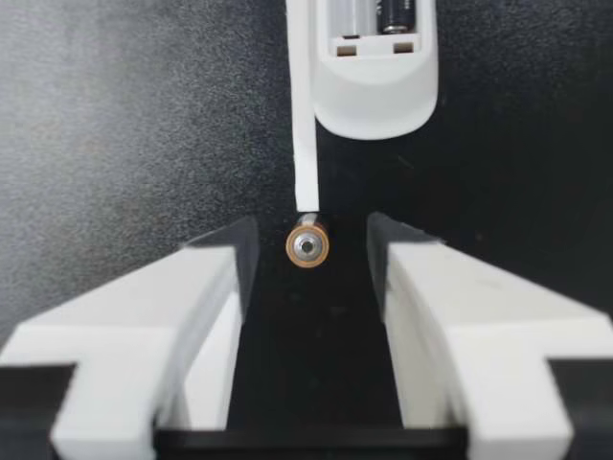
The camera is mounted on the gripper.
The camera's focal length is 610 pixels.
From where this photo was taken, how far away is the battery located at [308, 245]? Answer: about 20.2 cm
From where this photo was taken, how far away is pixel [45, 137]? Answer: about 24.5 cm
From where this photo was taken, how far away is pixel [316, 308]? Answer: about 25.0 cm
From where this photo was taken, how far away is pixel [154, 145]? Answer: about 24.4 cm
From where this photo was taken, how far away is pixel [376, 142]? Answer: about 24.1 cm
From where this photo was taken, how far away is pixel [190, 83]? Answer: about 24.0 cm
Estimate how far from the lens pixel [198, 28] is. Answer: about 23.8 cm
